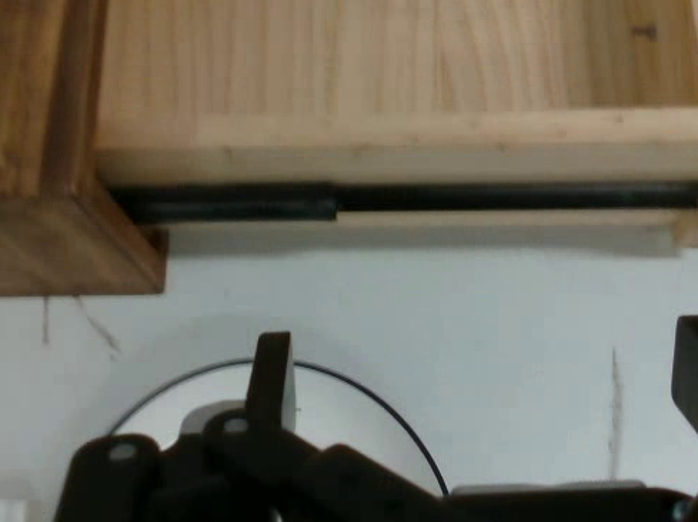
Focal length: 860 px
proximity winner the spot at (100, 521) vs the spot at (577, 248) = the spot at (100, 521)
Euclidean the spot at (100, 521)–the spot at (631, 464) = 0.368 meters
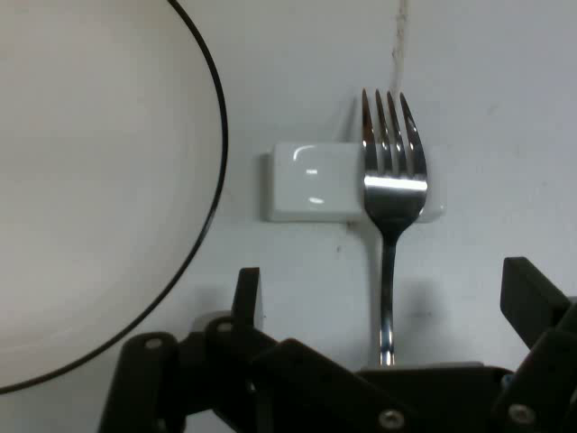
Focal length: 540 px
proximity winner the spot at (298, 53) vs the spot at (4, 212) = the spot at (4, 212)
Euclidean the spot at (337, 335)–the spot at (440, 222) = 0.072 meters
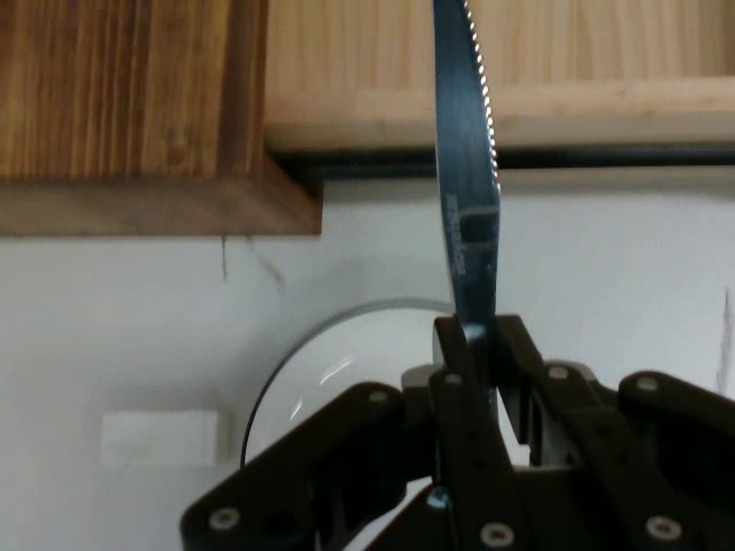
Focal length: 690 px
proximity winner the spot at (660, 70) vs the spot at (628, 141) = the spot at (628, 141)
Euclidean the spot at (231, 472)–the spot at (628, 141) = 0.287 meters
